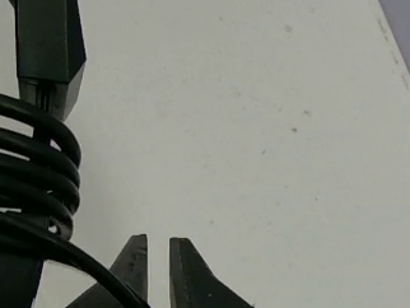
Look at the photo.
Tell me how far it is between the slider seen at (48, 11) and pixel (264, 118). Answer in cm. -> 41.7 centimetres
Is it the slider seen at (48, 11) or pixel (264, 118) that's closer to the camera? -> the slider seen at (48, 11)
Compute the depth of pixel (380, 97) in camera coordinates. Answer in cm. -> 58.5 centimetres
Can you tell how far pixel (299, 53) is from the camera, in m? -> 0.533 metres
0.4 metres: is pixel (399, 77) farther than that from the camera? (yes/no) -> yes
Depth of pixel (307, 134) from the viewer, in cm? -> 51.3 centimetres
